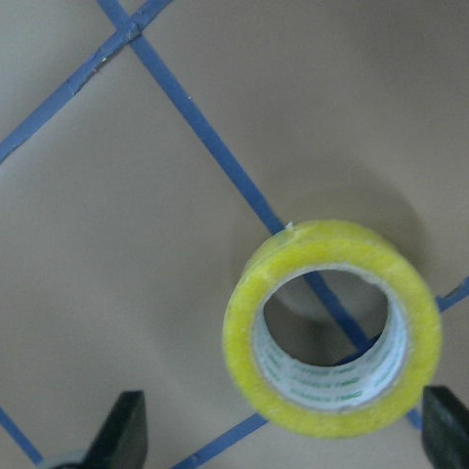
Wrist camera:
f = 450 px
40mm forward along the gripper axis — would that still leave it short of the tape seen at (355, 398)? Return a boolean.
true
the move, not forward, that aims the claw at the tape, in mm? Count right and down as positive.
[47, 42]
